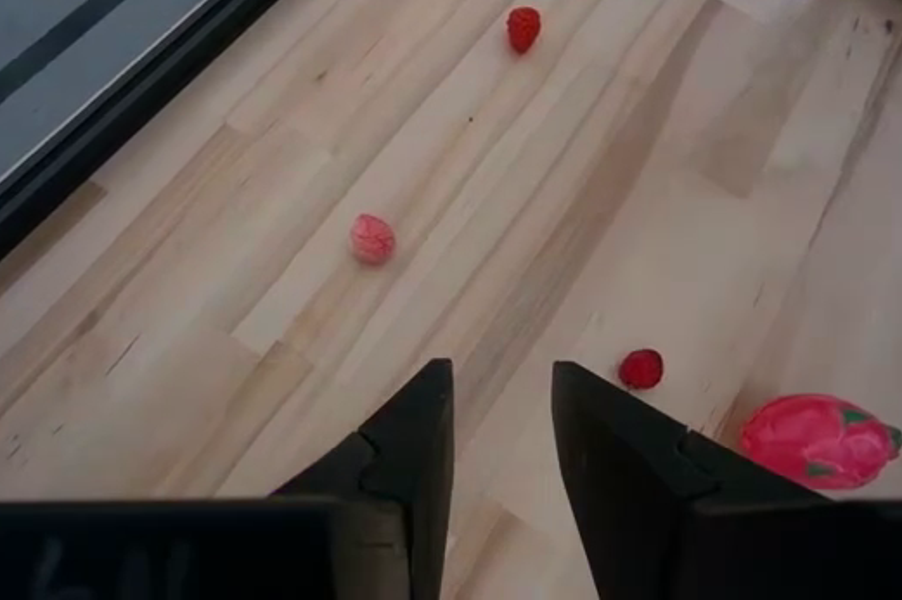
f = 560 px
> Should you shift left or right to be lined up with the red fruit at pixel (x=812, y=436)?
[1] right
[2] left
1
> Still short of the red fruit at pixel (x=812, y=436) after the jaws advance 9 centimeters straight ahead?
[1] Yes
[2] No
1
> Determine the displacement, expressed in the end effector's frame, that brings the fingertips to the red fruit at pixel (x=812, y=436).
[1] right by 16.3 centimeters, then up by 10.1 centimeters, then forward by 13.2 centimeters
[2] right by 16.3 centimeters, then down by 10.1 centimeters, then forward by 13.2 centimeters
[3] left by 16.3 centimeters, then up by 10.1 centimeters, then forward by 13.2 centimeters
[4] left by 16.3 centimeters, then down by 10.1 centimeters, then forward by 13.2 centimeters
2
